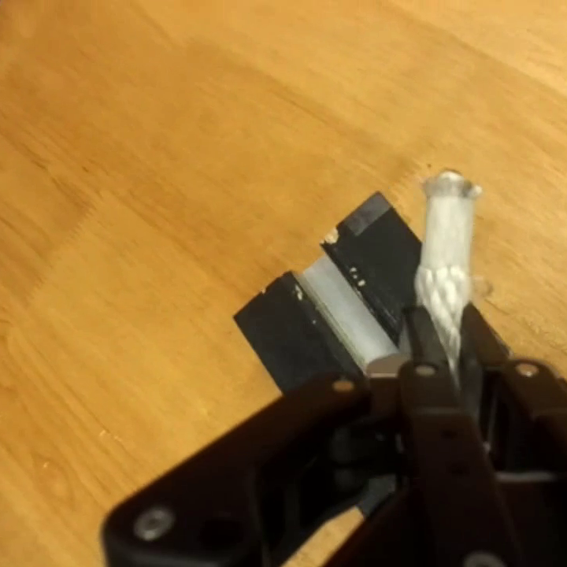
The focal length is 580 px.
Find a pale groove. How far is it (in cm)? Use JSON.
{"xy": [349, 312], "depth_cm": 18.7}
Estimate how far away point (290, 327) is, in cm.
19.4
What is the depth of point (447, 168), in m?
0.246
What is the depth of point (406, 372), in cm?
12.8
